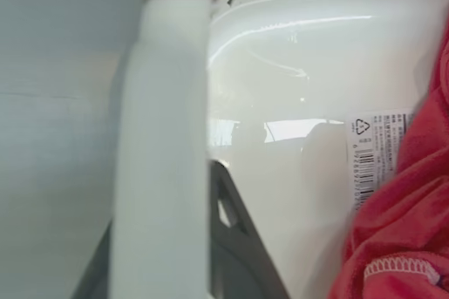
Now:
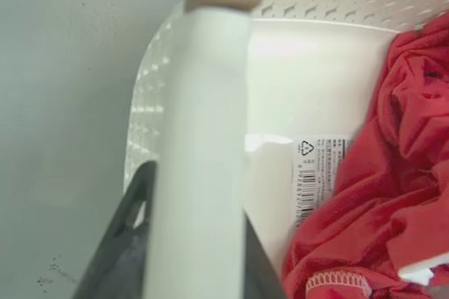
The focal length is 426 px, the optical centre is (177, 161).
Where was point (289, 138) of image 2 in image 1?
[343, 117]
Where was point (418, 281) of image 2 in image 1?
out of view
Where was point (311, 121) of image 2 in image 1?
[367, 97]
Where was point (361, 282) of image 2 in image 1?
[425, 267]
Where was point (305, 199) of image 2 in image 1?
[364, 180]
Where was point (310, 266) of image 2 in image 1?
[369, 252]
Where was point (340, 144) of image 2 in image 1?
[400, 119]
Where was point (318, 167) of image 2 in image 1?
[377, 146]
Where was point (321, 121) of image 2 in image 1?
[377, 96]
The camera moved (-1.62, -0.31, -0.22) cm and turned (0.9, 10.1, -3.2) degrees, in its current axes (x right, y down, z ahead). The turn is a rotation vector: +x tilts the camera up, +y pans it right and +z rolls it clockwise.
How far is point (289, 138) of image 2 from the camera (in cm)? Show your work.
Same point in image 1: (343, 117)
Lens distortion: small
With the camera's turn undone = (343, 117) rotated by (-0.9, -10.1, 3.2) degrees = (263, 133)
Shift in x = 263 - 289 = -26 px
Pixels from centre = 263 - 177 = 86 px
Depth = (focal length * move right - pixels from centre * move ahead) / shift = (426 * (-1.62) - 86 * (-0.22)) / (-26) = (-690.12 - (-18.92)) / (-26) = -671.2 / (-26) = 25.8 cm
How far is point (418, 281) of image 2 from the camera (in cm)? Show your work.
Same point in image 1: out of view, so can't triangulate
Depth: about 19.2 cm
